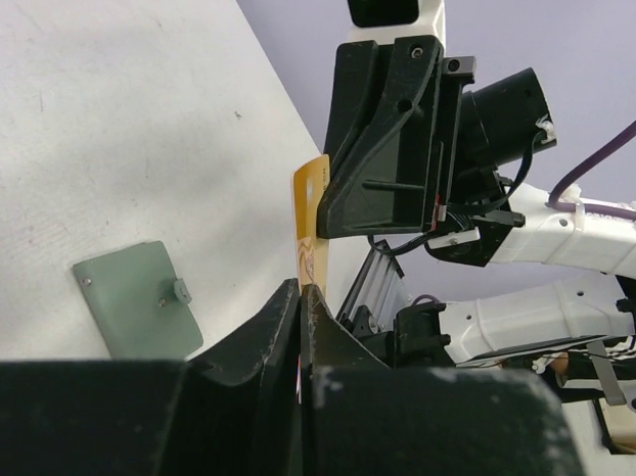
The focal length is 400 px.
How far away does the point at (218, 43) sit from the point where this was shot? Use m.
0.582

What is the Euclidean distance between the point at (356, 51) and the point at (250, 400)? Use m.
0.211

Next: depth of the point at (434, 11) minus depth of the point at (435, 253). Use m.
-0.119

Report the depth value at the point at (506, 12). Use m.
0.591

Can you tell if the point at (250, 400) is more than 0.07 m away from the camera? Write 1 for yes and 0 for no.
0

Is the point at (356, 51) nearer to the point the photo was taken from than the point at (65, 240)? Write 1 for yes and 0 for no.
1

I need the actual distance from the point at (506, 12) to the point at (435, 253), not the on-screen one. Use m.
0.458

